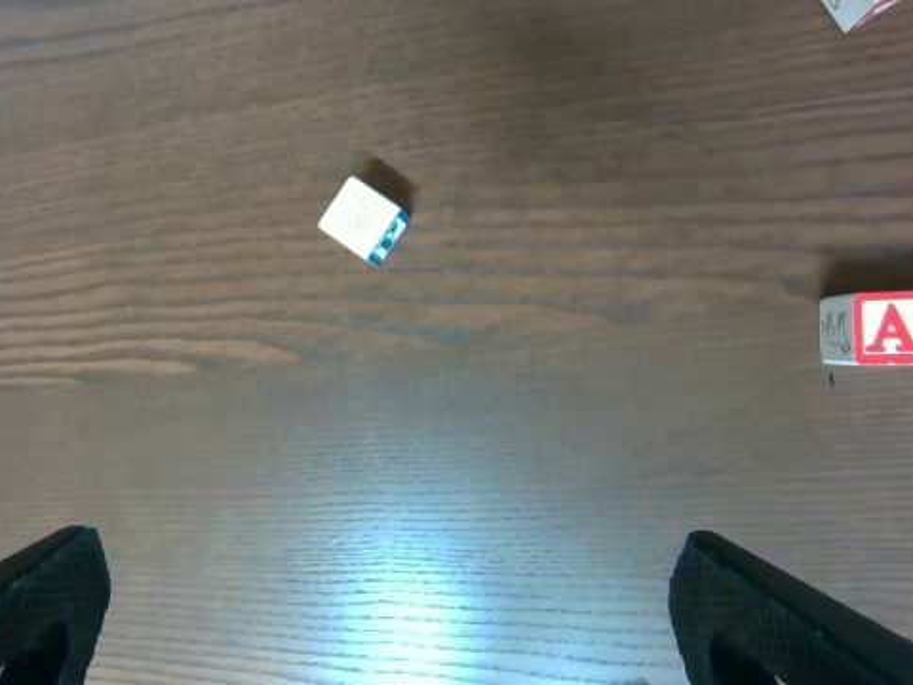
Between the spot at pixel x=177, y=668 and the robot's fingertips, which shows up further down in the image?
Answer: the spot at pixel x=177, y=668
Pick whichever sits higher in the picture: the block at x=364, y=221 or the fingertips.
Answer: the block at x=364, y=221
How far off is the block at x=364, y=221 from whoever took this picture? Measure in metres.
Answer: 0.296m
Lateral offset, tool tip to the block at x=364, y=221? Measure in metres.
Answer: left by 0.009m
